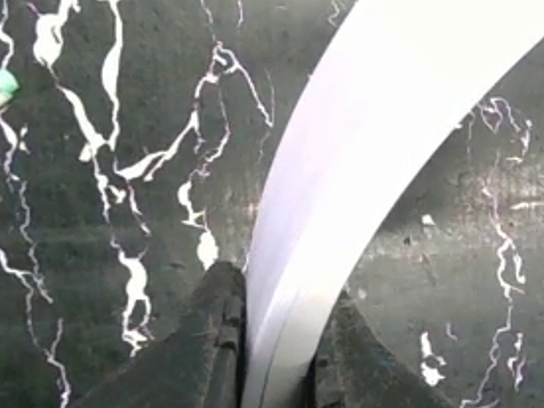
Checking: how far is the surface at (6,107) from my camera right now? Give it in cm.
Approximately 35.8cm.
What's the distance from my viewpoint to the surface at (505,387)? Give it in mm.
Estimated at 395mm.
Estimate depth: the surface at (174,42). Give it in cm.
Roughly 35.5cm.
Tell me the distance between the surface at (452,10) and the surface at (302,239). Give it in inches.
About 1.2in, straight-line.
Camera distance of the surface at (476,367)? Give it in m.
Estimated at 0.392m.
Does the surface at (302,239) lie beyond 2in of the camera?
yes
